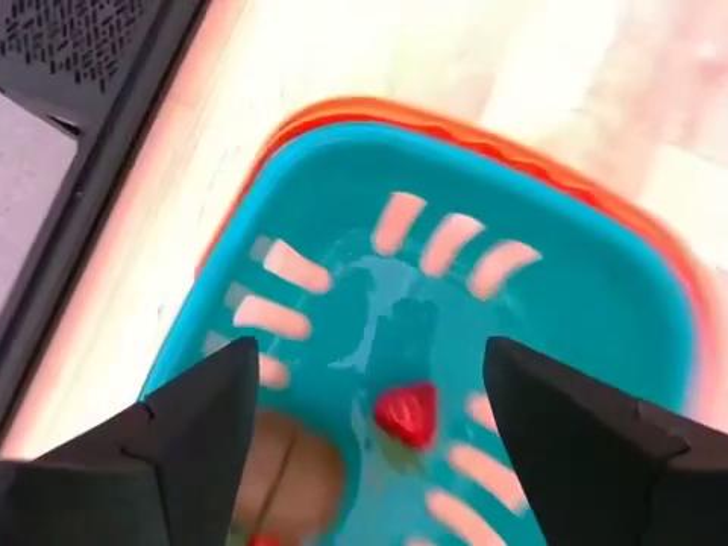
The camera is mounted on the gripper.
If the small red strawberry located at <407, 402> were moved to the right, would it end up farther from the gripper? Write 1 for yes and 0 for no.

1

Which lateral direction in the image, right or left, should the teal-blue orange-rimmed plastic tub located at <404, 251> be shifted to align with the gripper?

left

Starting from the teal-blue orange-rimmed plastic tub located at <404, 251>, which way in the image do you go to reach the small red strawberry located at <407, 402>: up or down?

down

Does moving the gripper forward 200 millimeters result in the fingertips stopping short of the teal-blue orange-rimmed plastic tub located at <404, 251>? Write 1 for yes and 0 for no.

0

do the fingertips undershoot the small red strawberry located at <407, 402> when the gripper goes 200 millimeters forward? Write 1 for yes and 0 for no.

0

